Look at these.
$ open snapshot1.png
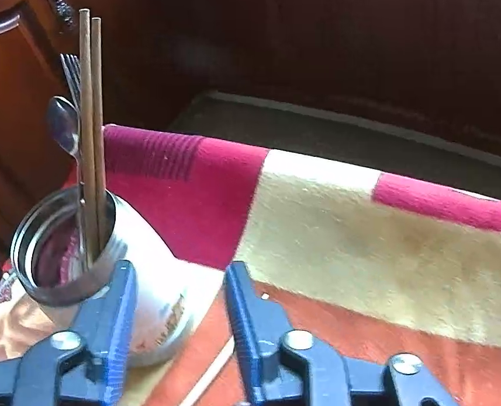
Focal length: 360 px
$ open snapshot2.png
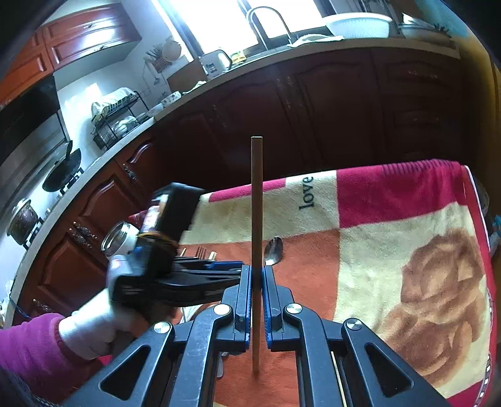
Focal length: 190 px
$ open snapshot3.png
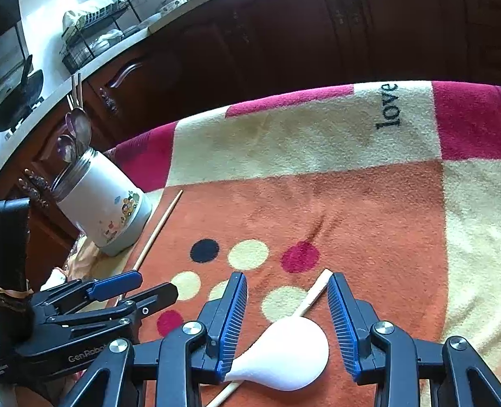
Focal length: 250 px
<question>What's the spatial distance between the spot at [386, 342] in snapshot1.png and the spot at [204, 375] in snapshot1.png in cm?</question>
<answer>Around 13.9 cm, point to point.</answer>
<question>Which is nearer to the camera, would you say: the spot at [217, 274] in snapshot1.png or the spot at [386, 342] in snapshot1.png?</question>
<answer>It looks like the spot at [386, 342] in snapshot1.png is nearer.</answer>
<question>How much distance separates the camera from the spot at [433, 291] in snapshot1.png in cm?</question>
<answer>About 24.5 cm.</answer>
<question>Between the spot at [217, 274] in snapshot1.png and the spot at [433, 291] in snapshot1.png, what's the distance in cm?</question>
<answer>Best guess: 17.8 cm.</answer>
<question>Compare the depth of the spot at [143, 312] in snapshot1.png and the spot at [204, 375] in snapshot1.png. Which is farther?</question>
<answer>The more distant is the spot at [204, 375] in snapshot1.png.</answer>
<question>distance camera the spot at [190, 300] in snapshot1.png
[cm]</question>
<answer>Depth: 27.8 cm.</answer>
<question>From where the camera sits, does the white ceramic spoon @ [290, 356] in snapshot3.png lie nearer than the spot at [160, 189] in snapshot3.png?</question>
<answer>Yes</answer>
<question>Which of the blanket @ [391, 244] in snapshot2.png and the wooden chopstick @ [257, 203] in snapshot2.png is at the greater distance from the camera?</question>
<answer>The farther one is the blanket.</answer>
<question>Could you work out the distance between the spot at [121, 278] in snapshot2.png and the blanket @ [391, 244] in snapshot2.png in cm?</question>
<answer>Straight line: 30.1 cm.</answer>
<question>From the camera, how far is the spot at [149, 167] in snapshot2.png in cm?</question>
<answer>It's 100.3 cm away.</answer>
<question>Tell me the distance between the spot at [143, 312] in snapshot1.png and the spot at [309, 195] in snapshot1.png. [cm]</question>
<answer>Around 15.4 cm.</answer>
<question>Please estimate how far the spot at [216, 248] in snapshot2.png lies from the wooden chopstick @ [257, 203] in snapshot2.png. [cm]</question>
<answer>Straight line: 26.9 cm.</answer>
